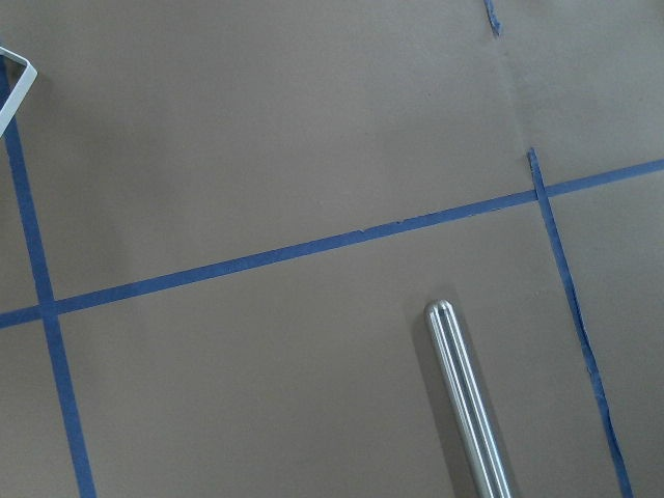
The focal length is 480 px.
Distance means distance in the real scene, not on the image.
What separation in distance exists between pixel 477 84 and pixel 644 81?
17.6cm

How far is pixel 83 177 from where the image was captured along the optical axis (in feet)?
1.145

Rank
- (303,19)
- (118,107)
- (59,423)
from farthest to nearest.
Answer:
(303,19) > (118,107) > (59,423)

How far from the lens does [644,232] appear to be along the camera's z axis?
0.439 metres

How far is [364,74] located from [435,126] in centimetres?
7.3

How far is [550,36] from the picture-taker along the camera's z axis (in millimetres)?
443

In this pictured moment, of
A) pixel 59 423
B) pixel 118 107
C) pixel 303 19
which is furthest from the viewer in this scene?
pixel 303 19

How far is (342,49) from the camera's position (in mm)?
401

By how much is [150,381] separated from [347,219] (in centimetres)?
18.8

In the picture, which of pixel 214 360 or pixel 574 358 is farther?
pixel 574 358

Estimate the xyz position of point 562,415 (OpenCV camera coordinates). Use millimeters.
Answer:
(192, 137, 402)

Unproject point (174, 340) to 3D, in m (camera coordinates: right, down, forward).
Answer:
(-0.114, 0.064, 0.349)

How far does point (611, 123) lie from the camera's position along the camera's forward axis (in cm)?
44.6

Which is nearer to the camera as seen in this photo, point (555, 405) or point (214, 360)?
point (214, 360)

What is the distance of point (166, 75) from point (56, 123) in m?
0.087

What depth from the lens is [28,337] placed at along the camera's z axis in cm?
33.0

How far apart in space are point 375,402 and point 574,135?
0.296 metres

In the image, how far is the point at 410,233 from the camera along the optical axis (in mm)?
394

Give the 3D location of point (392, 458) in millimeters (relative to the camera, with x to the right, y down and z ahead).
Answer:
(46, 158, 370)

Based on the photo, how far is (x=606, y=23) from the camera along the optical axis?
45.8 centimetres

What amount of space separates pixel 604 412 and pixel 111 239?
422 millimetres

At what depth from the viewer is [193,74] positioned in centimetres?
37.3

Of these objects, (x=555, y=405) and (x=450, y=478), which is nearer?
(x=450, y=478)
